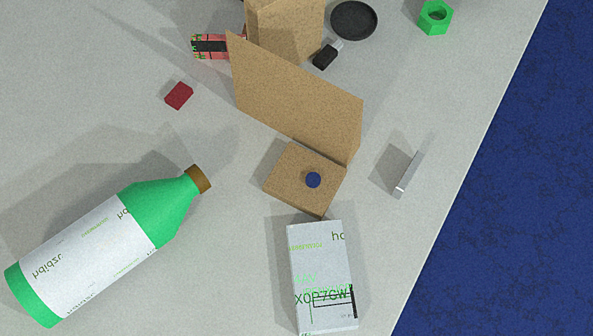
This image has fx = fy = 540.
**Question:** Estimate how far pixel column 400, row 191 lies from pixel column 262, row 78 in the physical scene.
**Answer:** Approx. 18.6 cm

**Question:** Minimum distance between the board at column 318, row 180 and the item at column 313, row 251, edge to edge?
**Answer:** Approx. 0.7 cm

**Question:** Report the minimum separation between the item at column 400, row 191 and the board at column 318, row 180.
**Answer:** Approx. 5.5 cm

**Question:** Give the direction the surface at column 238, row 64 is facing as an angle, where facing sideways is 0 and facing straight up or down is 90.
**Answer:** Approx. 0°

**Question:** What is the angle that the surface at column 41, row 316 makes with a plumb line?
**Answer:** Approx. 32°

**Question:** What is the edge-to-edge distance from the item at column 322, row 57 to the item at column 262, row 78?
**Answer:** Approx. 6.5 cm

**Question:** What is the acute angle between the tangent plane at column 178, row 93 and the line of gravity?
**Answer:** Approx. 90°

